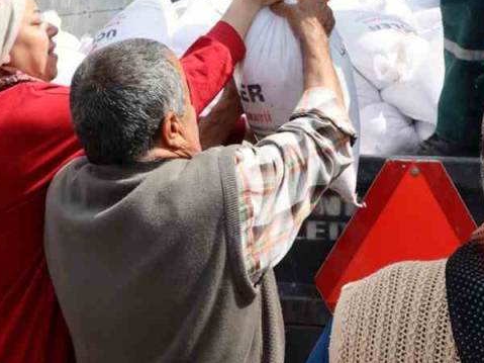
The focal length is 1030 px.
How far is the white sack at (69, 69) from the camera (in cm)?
275.0
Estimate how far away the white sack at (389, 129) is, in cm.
273.2
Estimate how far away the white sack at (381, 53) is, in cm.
291.4
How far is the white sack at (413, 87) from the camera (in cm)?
282.6
